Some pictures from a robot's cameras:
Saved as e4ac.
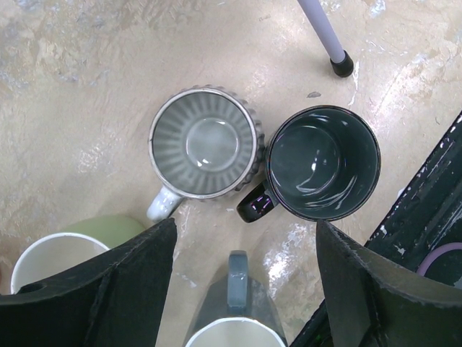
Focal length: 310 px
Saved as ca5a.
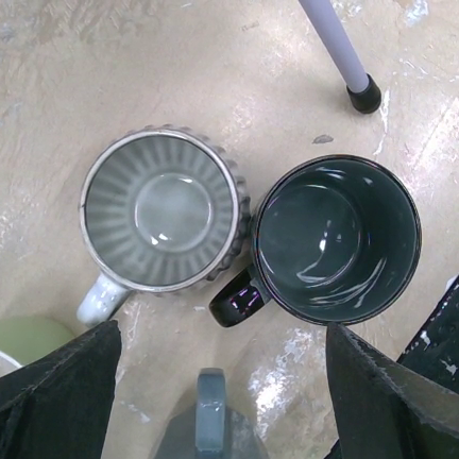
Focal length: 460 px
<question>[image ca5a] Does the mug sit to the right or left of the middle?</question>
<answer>Right</answer>
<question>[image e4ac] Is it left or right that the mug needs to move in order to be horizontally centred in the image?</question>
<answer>Left</answer>
